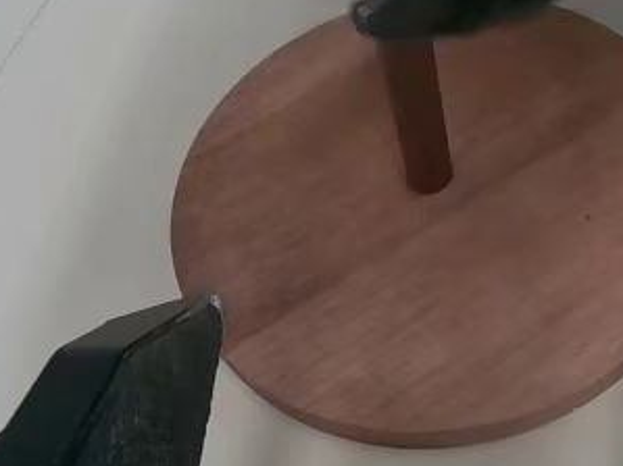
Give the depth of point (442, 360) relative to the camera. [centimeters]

18.8 centimeters.

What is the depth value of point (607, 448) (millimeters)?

175 millimeters.

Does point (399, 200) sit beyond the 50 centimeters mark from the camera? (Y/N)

N.

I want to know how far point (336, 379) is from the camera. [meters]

0.193 meters.

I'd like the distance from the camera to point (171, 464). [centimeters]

8.8 centimeters.

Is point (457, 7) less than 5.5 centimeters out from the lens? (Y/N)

N.

